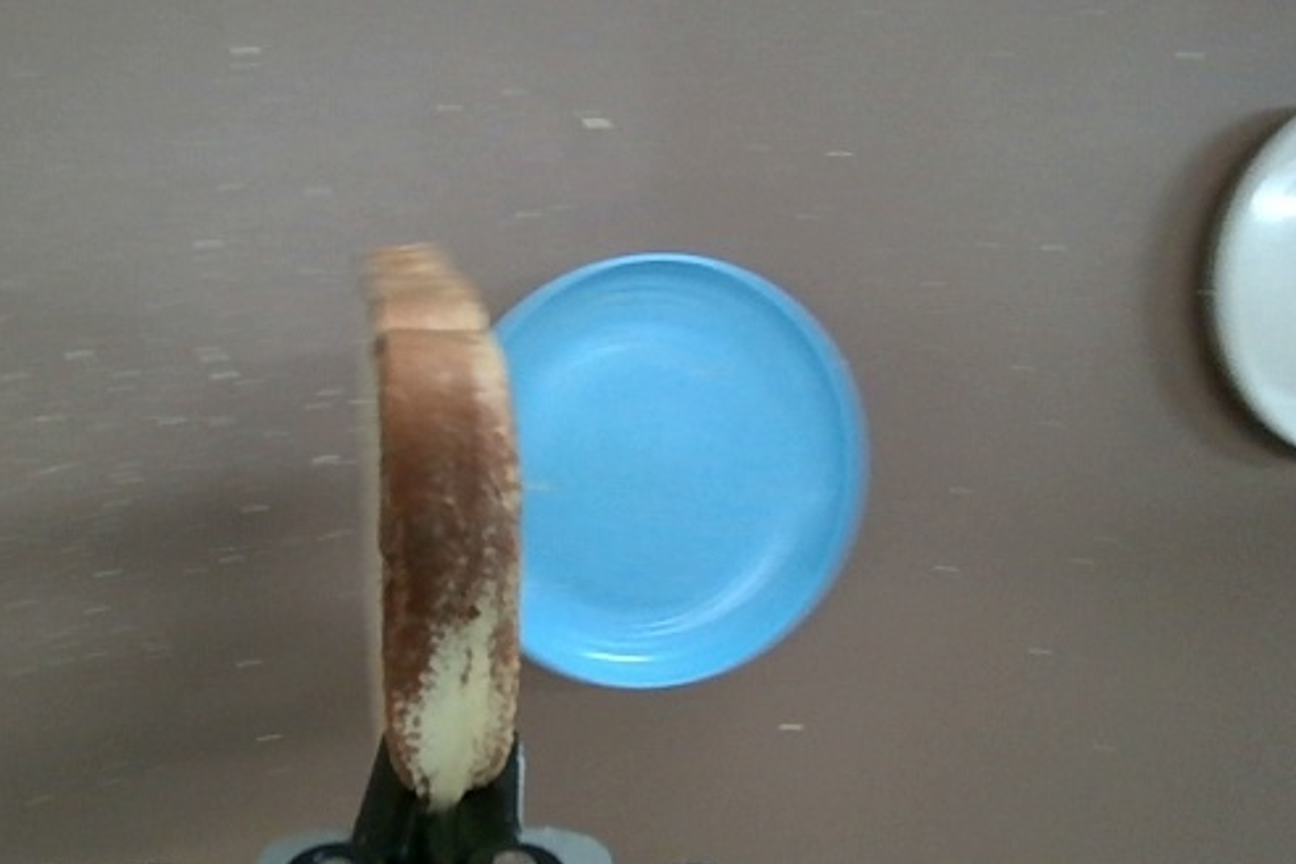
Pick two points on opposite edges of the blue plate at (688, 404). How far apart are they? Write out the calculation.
Physical span ≈ 19.7 cm
Edge pixels: (671, 256), (704, 679)
Apparent span = √((704 − 671)² + (679 − 256)²) = 424 px
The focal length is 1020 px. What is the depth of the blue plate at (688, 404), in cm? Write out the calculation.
Depth = focal length × physical span / apparent span = 1020 × 19.7 / 424 = 47.4 cm
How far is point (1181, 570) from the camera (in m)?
0.56
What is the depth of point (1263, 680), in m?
0.57
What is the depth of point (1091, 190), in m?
0.52
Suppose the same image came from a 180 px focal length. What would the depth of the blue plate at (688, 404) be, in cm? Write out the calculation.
Depth = focal length × physical span / apparent span = 180 × 19.7 / 424 = 8.4 cm
